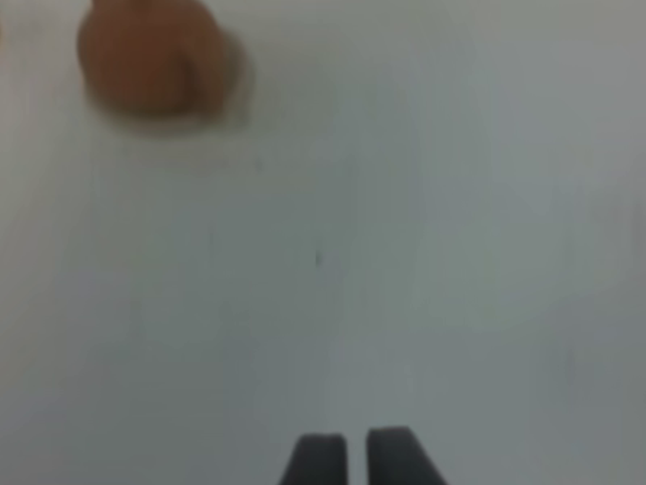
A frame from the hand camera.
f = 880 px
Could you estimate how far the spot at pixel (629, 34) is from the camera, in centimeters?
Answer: around 62.6 cm
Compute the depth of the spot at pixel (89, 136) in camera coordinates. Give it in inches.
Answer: around 22.6 in
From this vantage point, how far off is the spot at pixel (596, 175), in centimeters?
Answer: around 53.9 cm
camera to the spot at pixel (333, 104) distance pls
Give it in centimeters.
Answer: around 58.8 cm
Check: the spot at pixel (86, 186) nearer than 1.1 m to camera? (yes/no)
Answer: yes
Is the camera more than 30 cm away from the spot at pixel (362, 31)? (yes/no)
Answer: yes
